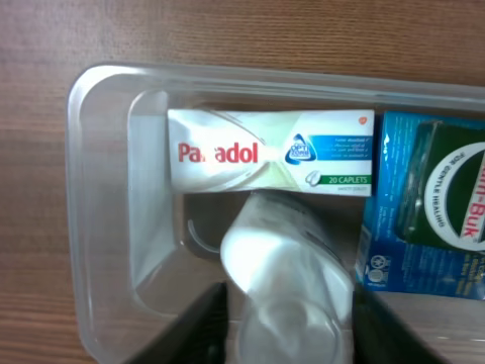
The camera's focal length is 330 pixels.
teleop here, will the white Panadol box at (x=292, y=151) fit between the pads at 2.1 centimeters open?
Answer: nope
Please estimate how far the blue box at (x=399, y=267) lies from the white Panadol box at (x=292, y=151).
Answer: approximately 9.6 centimeters
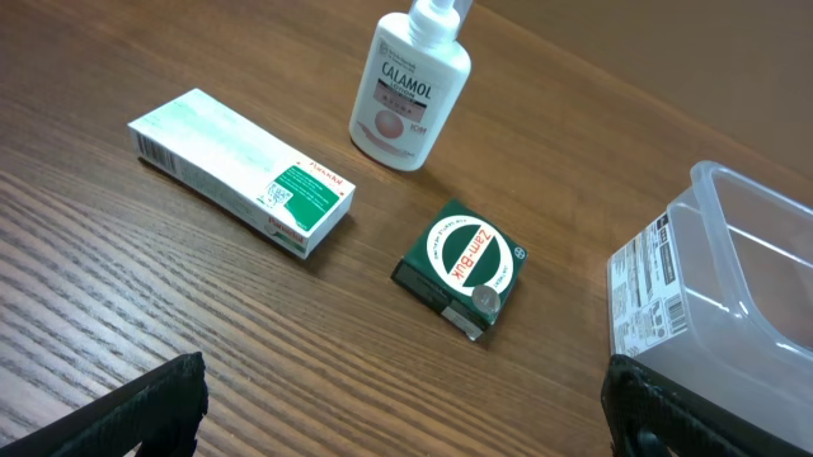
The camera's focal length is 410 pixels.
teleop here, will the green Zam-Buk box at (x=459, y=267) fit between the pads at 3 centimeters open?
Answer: nope
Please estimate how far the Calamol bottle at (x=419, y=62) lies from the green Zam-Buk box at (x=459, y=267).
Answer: approximately 12.1 centimeters
